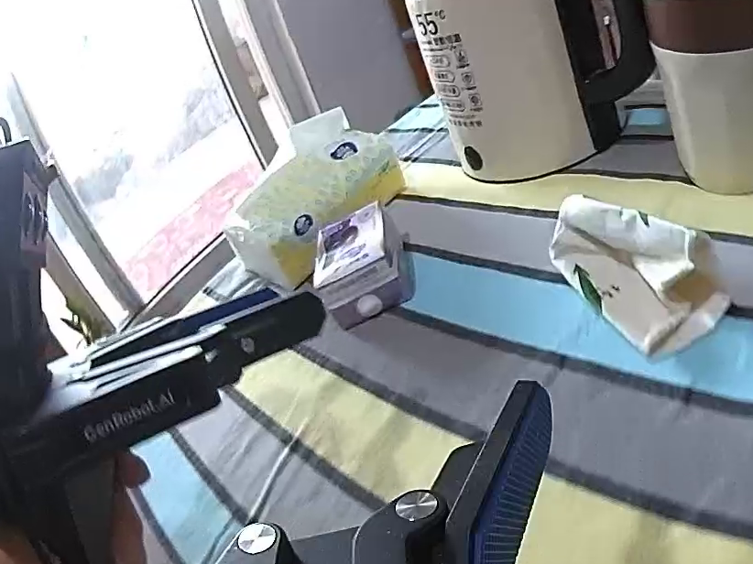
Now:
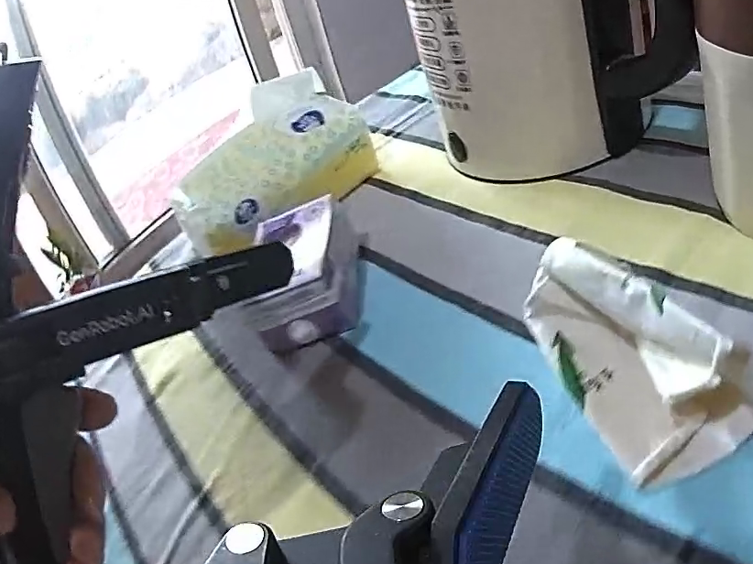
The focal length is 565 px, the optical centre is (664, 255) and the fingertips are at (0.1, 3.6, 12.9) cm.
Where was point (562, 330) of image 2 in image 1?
[579, 262]
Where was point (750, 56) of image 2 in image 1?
[692, 54]
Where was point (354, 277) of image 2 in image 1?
[404, 264]
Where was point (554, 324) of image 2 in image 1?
[572, 259]
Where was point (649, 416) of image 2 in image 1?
[649, 309]
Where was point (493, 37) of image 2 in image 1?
[497, 65]
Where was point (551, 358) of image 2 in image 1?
[573, 280]
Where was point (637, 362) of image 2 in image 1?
[636, 276]
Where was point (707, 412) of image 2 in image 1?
[690, 302]
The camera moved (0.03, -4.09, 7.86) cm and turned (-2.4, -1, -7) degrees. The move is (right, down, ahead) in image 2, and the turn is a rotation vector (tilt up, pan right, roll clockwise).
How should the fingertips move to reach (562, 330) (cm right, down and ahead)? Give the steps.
In image 1: (579, 262)
Lens distortion: small
Corrected for the turn = (579, 262) rotated by (2.4, 1, 7) degrees = (590, 229)
Shift in y = 229 − 330 = -101 px
Pixels from centre = 229 − 255 = -26 px
Depth = (focal length × move down − pixels from centre × move ahead) / shift = (565 × (-4.09) − (-26) × 7.86) / (-101) = (-2310.85 − (-204.36)) / (-101) = -2106.49 / (-101) = 20.9 cm
Right of the camera = (x − centre x) × depth / focal length = (562 − 664) × 20.9 / 565 = -3.8 cm
Down from the camera = (y − centre y) × depth / focal length = (330 − 255) × 20.9 / 565 = 2.8 cm
Offset = (right, down, depth) − fingertips = (-3.8, 2.8, 20.9) − (0.1, 3.6, 12.9) = (-3.9, -0.8, 8.0) cm
Would closing now pinch that exact spot? no
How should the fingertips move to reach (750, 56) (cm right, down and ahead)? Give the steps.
In image 1: (692, 54)
Lens distortion: too large to triangulate
Estimated depth ≈ 20.1 cm
Right of the camera ≈ 3.2 cm
Down from the camera ≈ -7.5 cm
Offset = (right, down, depth) − fingertips = (3.2, -7.5, 20.1) − (0.1, 3.6, 12.9) = (3.1, -11.1, 7.2) cm
Would closing now pinch that exact spot? no
